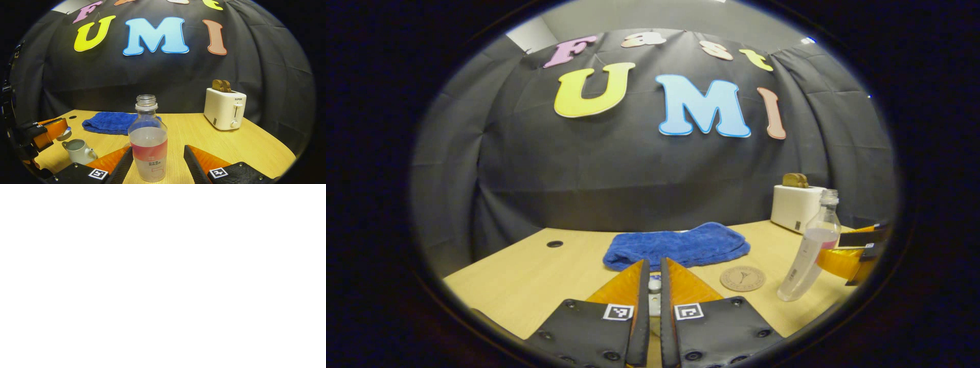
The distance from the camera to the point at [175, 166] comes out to 17.8 cm.
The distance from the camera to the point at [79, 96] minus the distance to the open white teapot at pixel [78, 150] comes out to 41.1 cm.
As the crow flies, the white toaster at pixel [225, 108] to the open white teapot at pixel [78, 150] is 43.7 cm.
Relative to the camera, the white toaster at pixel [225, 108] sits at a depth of 31.2 cm.
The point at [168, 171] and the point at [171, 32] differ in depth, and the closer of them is the point at [168, 171].
